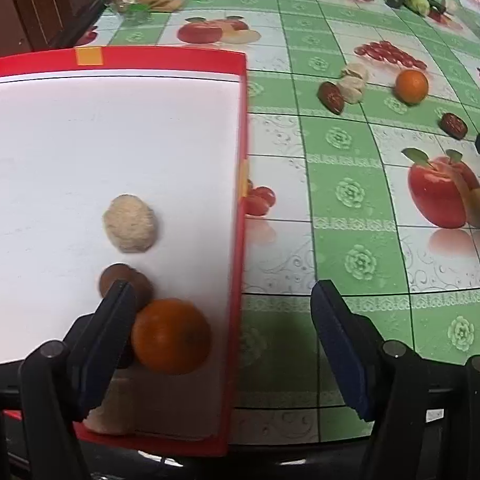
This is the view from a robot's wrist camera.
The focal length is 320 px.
> relative to the red-rimmed white tray at (175, 58), is the beige ball down or up in the photo
Down.
> Is the beige ball more than 20 mm wide? (Y/N)
Y.
> If the red-rimmed white tray at (175, 58) stays put, does the beige ball need a nudge closer to the camera or farther from the camera to meet it?
Farther.
> Centring the beige ball horizontally in the frame: does it need to travel right or left?
Right.
